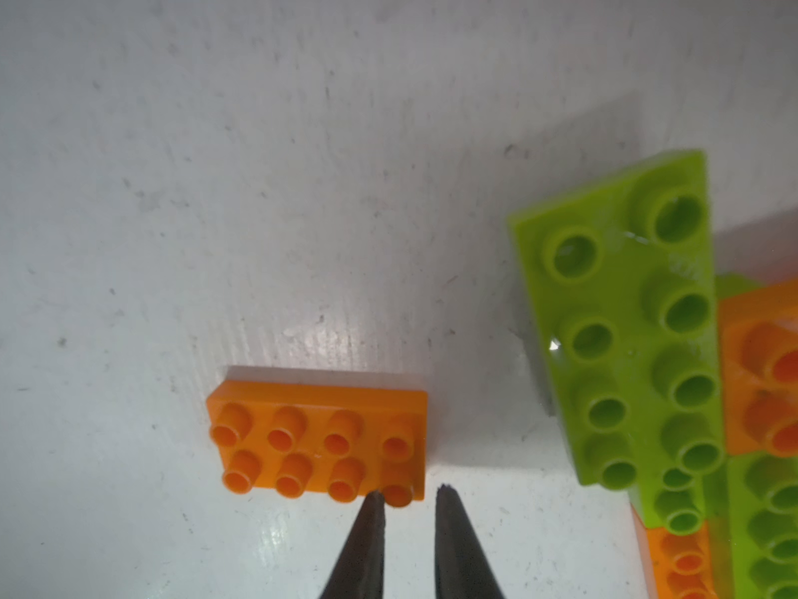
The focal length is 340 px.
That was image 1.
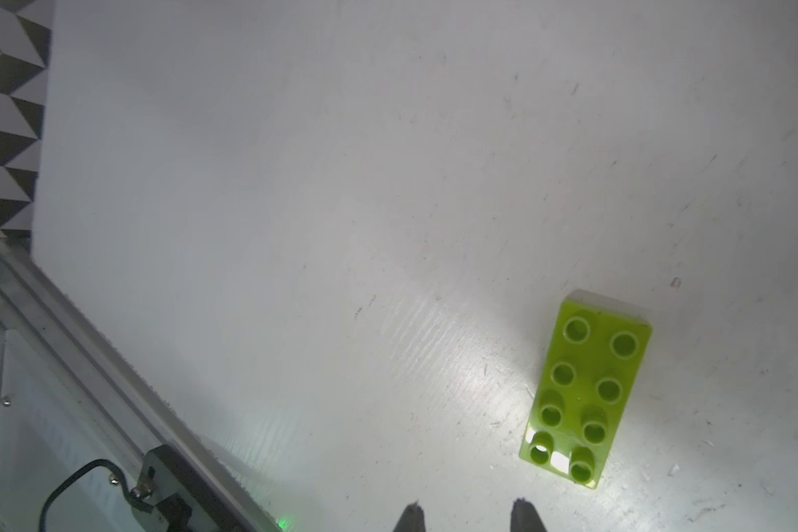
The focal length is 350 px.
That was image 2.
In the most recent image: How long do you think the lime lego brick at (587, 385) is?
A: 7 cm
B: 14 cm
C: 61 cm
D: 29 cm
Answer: A: 7 cm
